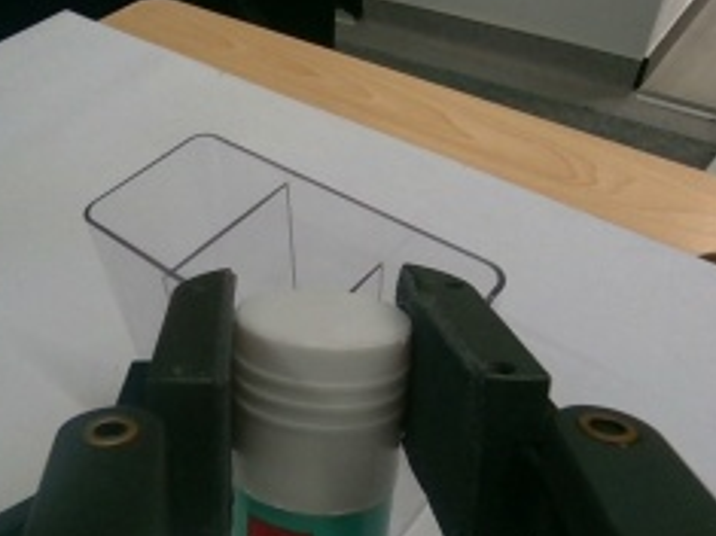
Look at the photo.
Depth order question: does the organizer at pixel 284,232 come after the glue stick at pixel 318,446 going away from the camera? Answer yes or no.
yes
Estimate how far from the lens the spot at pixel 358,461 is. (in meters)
0.090 m
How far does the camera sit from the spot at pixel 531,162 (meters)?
0.435 m
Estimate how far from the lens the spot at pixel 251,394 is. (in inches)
3.5 in
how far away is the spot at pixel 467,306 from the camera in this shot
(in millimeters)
95 mm
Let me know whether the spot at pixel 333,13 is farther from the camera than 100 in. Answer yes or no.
no
